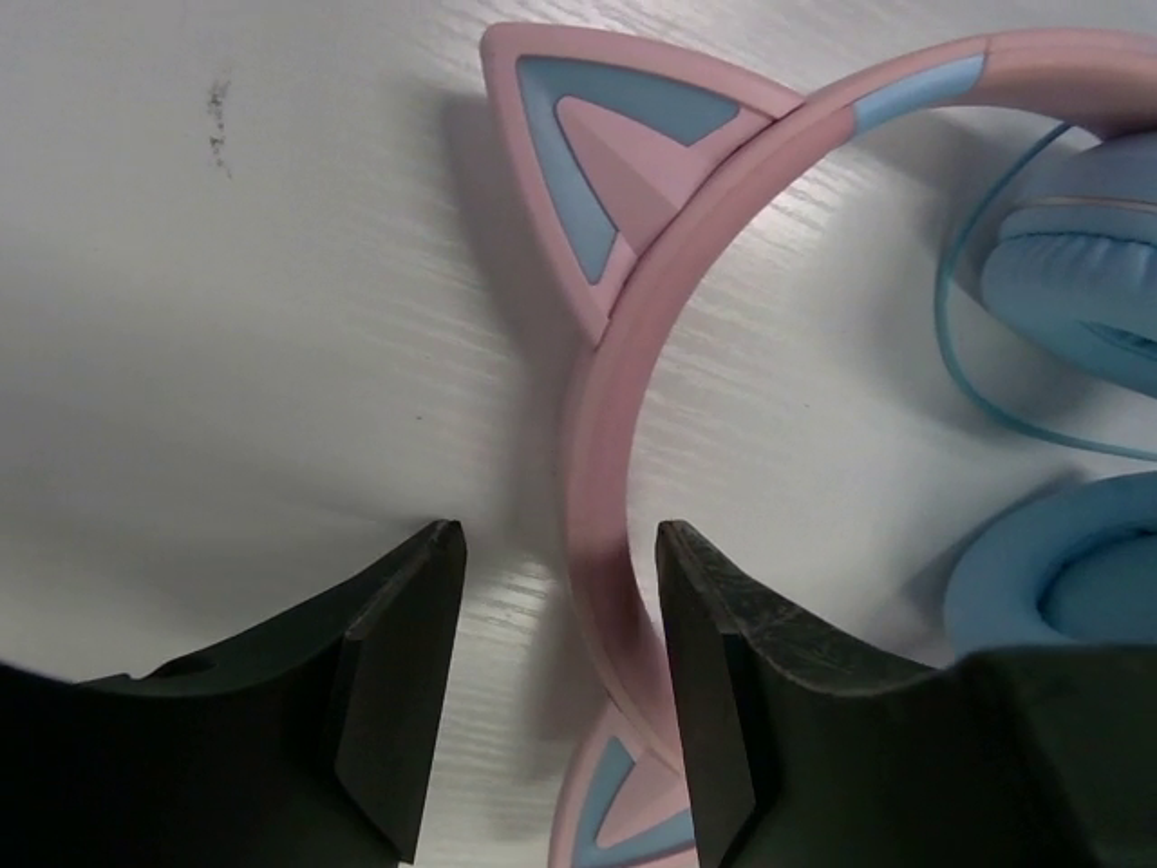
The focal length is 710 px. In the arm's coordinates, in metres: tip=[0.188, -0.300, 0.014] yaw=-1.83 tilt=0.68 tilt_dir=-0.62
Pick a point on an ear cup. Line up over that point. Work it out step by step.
Ear cup: at (1062, 570)
Where the gripper would land: (555, 521)
Offset right in the picture ≈ 0.126 m
Offset up in the picture ≈ -0.022 m
Picture right, in the arm's axes = (cos(yaw), sin(yaw)) = (cos(-1.83), sin(-1.83)) = (-0.256, -0.967)
Picture up, in the arm's axes = (-sin(yaw), cos(yaw)) = (0.967, -0.256)
Move = offset right * picture right + offset up * picture up = 0.126 * (-0.256, -0.967) + (-0.022) * (0.967, -0.256) = (-0.054, -0.116) m
Target = tip + move = (0.188, -0.300) + (-0.054, -0.116) = (0.134, -0.416) m
Length of the move = sqrt((-0.054)^2 + (-0.116)^2) = 0.128 m
Lined up before the move (within 0.02 m)? 0.128 >= 0.02, so no
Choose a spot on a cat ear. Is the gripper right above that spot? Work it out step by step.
Cat ear: at (617, 122)
Where the gripper would land: (555, 521)
Offset right in the picture ≈ 0.006 m
Offset up in the picture ≈ 0.074 m
Picture right, in the arm's axes = (cos(yaw), sin(yaw)) = (cos(-1.83), sin(-1.83)) = (-0.256, -0.967)
Picture up, in the arm's axes = (-sin(yaw), cos(yaw)) = (0.967, -0.256)
Move = offset right * picture right + offset up * picture up = 0.006 * (-0.256, -0.967) + 0.074 * (0.967, -0.256) = (0.070, -0.025) m
Target = tip + move = (0.188, -0.300) + (0.070, -0.025) = (0.258, -0.325) m
Length of the move = sqrt(0.070^2 + (-0.025)^2) = 0.074 m
Lined up (within 0.02 m)? 0.074 >= 0.02, so no
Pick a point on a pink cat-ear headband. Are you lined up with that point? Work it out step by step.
Pink cat-ear headband: at (648, 149)
Where the gripper would land: (555, 521)
Offset right in the picture ≈ 0.010 m
Offset up in the picture ≈ 0.070 m
Picture right, in the arm's axes = (cos(yaw), sin(yaw)) = (cos(-1.83), sin(-1.83)) = (-0.256, -0.967)
Picture up, in the arm's axes = (-sin(yaw), cos(yaw)) = (0.967, -0.256)
Move = offset right * picture right + offset up * picture up = 0.010 * (-0.256, -0.967) + 0.070 * (0.967, -0.256) = (0.065, -0.028) m
Target = tip + move = (0.188, -0.300) + (0.065, -0.028) = (0.253, -0.328) m
Length of the move = sqrt(0.065^2 + (-0.028)^2) = 0.071 m
Lined up (within 0.02 m)? 0.071 >= 0.02, so no
